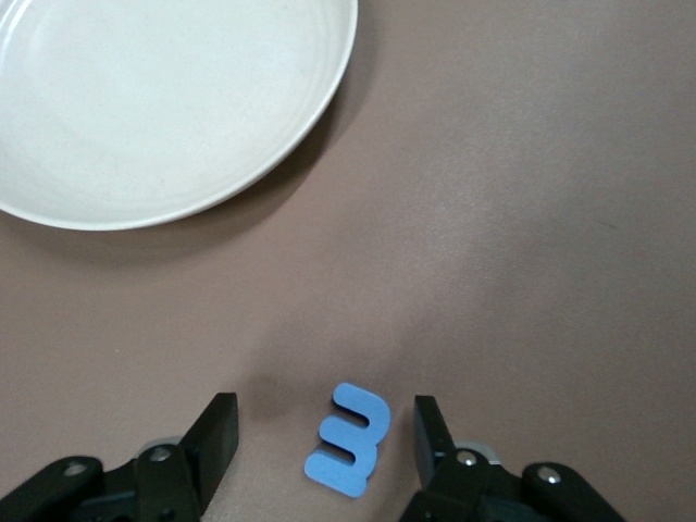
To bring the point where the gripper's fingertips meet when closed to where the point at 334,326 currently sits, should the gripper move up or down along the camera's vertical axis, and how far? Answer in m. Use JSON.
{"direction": "up", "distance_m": 0.037}

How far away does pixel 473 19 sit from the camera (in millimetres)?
208

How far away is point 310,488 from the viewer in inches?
6.35

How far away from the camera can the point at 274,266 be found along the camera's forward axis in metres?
0.18

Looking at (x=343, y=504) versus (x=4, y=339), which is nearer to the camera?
(x=343, y=504)

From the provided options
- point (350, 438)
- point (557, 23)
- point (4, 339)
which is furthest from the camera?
point (557, 23)

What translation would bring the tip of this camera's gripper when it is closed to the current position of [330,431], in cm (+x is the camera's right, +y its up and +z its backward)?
(0.2, -0.1, 0.4)

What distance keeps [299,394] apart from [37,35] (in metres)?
0.22

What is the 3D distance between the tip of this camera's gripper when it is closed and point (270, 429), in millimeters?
22

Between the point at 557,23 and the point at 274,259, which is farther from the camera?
the point at 557,23

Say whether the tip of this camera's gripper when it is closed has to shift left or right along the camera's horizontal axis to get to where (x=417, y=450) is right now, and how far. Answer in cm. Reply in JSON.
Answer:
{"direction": "right", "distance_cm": 3.3}

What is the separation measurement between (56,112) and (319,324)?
16.4 centimetres

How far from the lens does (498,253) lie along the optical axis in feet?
0.59

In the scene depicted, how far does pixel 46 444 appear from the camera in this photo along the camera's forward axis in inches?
6.69

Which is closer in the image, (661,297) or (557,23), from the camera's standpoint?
(661,297)

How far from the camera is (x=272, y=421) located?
168mm

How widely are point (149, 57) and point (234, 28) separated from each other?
45mm

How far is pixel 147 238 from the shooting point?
0.620 feet

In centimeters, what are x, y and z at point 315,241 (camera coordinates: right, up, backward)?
(-1.5, 1.0, -18.4)

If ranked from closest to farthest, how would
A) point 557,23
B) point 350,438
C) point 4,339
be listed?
1. point 350,438
2. point 4,339
3. point 557,23

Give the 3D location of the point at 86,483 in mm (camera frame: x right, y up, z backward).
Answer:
(-63, -52, -99)

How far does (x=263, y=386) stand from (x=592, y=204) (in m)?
0.16

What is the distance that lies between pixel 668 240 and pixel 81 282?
0.26 meters

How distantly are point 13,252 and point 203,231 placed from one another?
3.50 inches

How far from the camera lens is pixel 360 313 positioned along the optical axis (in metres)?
0.18

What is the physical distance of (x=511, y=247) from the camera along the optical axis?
179 millimetres

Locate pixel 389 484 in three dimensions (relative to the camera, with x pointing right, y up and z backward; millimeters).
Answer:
(15, -84, -160)
